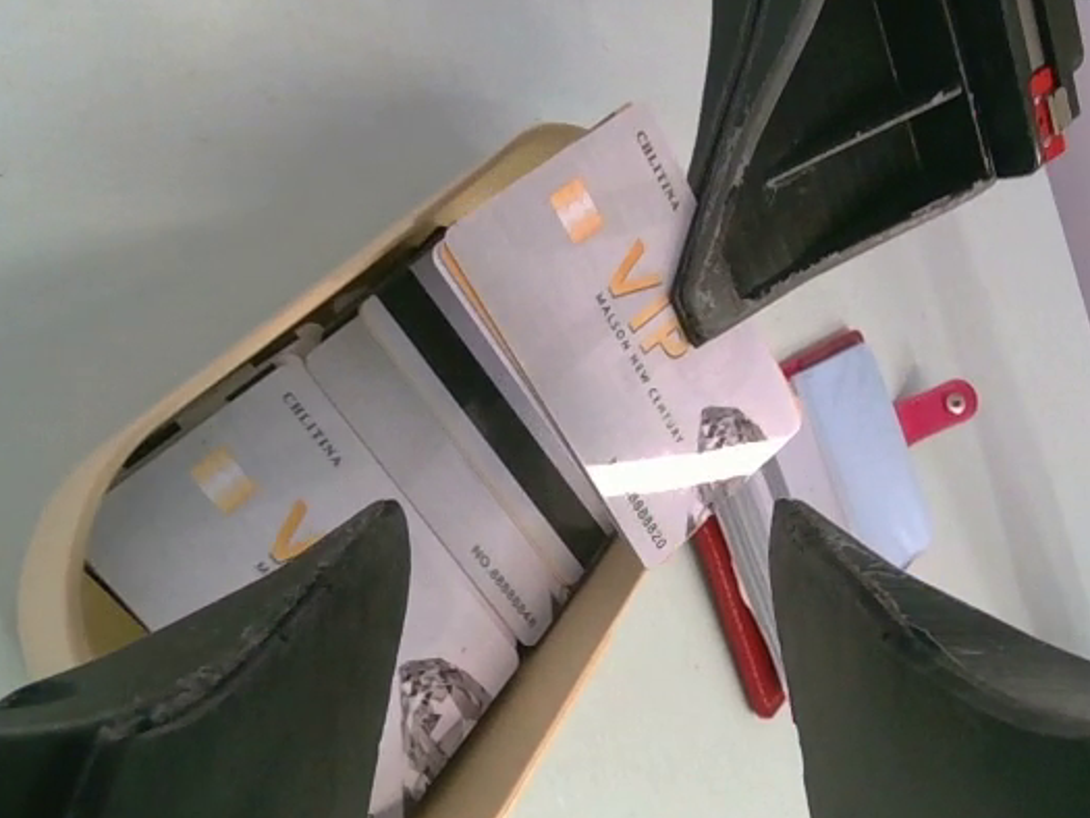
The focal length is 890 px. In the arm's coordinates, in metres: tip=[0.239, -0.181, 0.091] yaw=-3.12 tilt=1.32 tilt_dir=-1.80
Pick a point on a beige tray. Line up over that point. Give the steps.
Beige tray: at (75, 625)
Going straight down, the gripper lands at: (334, 579)
Error right in the picture ≈ -0.062 m
Error up in the picture ≈ -0.019 m
Picture right, in the arm's axes = (cos(yaw), sin(yaw)) = (cos(-3.12), sin(-3.12)) = (-1.000, -0.022)
Picture up, in the arm's axes = (-sin(yaw), cos(yaw)) = (0.022, -1.000)
Move = error right · picture right + error up · picture up = -0.062 · (-1.000, -0.022) + (-0.019) · (0.022, -1.000) = (0.062, 0.020) m
New position = tip + move = (0.239, -0.181) + (0.062, 0.020) = (0.301, -0.161) m
Distance to move = √(0.062² + 0.020²) = 0.065 m
Already lined up (within 0.02 m)? 0.065 ≥ 0.02, so no
